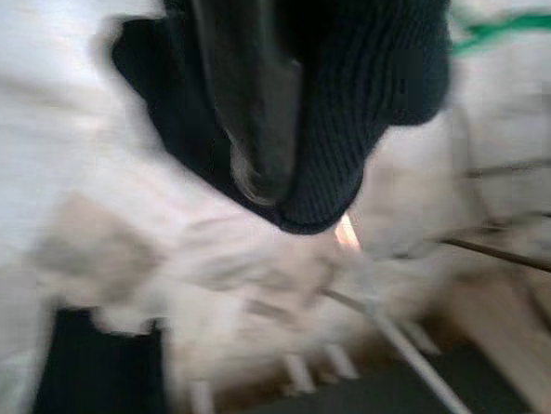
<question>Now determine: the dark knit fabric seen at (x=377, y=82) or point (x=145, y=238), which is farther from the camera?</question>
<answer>Point (x=145, y=238).</answer>
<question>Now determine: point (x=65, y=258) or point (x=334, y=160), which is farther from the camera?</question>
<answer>Point (x=65, y=258).</answer>
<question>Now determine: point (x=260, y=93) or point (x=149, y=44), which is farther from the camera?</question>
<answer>Point (x=149, y=44).</answer>
